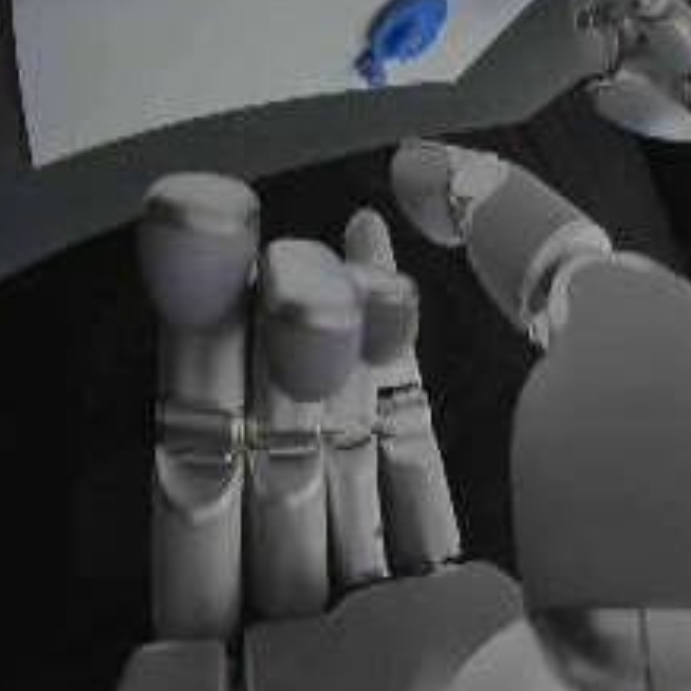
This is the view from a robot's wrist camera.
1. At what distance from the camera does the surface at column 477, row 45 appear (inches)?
It's roughly 14.0 in from the lens.
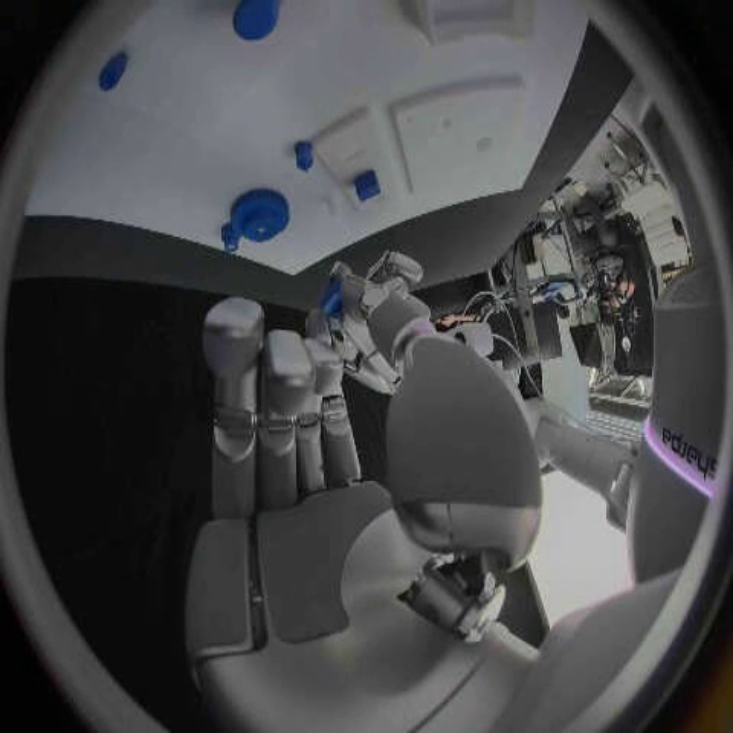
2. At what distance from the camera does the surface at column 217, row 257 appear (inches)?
It's roughly 8.5 in from the lens.
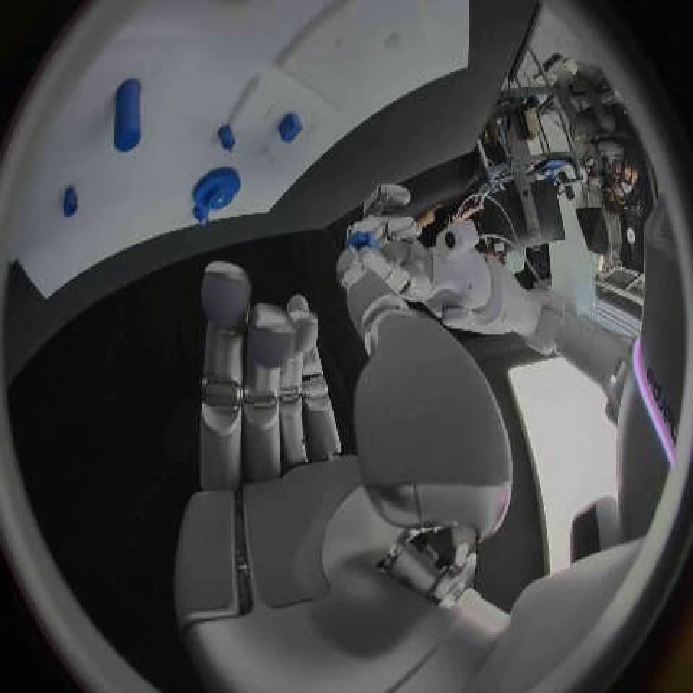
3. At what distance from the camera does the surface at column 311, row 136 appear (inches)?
It's roughly 7.4 in from the lens.
